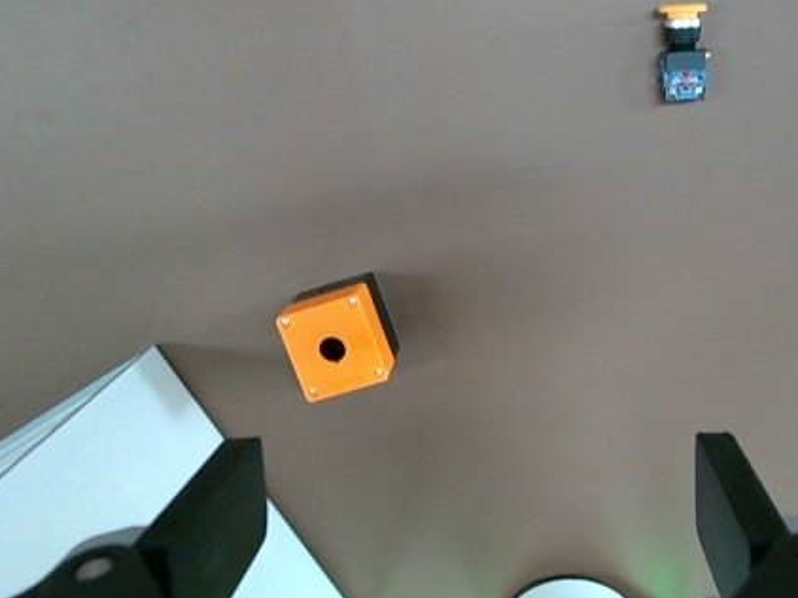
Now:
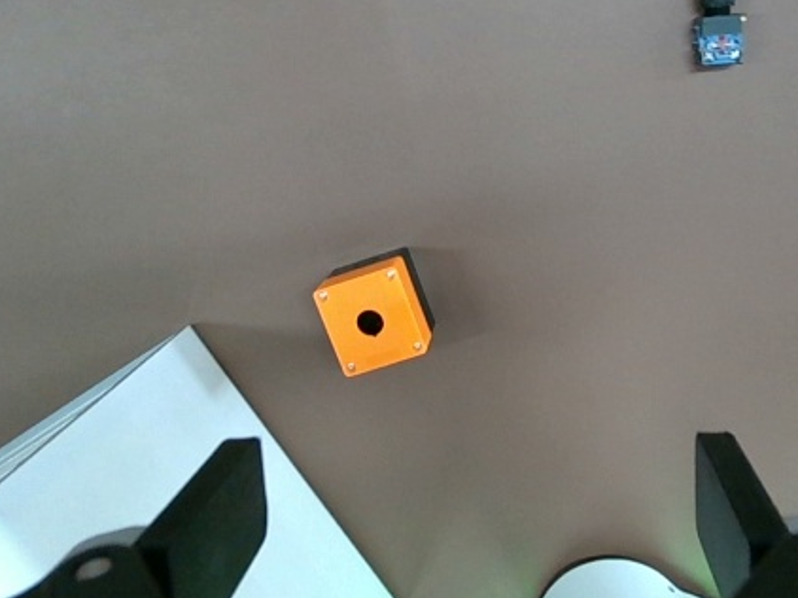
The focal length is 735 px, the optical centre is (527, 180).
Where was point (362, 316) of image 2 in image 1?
[324, 343]
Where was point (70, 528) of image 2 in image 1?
[25, 558]
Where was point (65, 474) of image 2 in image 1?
[18, 507]
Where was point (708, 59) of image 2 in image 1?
[672, 94]
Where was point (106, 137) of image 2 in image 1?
[72, 158]
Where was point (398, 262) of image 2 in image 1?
[361, 288]
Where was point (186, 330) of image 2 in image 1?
[151, 350]
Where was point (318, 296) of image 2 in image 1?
[281, 322]
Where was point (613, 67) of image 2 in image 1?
[579, 99]
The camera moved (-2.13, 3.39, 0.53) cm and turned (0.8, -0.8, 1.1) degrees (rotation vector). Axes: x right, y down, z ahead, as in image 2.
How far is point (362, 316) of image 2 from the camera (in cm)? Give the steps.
In image 1: (324, 343)
Lens distortion: small
With the camera's turn undone = (324, 343) rotated by (-0.8, 0.8, -1.1) degrees = (338, 357)
Parallax in y = 357 - 316 = 41 px
Pixels from centre = 357 - 180 = 177 px
Depth = (focal length · move down - pixels from centre · move ahead) / parallax = (735 · 3.39 - 177 · 0.53) / 41 = (2491.65 - 93.81) / 41 = 2397.84 / 41 = 58.5 cm
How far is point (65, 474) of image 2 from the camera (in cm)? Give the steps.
In image 1: (18, 507)
Lens distortion: small
With the camera's turn undone = (18, 507) rotated by (-0.8, 0.8, -1.1) degrees = (36, 526)
Parallax in y = 526 - 474 = 52 px
Pixels from centre = 526 - 180 = 346 px
Depth = (focal length · move down - pixels from centre · move ahead) / parallax = (735 · 3.39 - 346 · 0.53) / 52 = (2491.65 - 183.38) / 52 = 2308.27 / 52 = 44.4 cm
